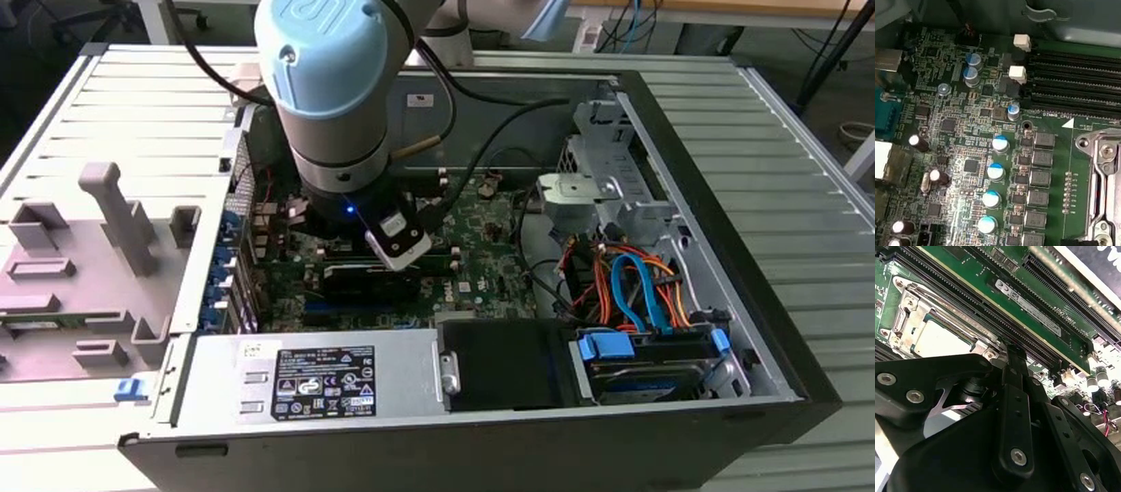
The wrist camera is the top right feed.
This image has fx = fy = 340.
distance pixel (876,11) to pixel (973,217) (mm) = 105
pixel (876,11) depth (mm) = 146
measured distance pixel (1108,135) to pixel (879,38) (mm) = 132
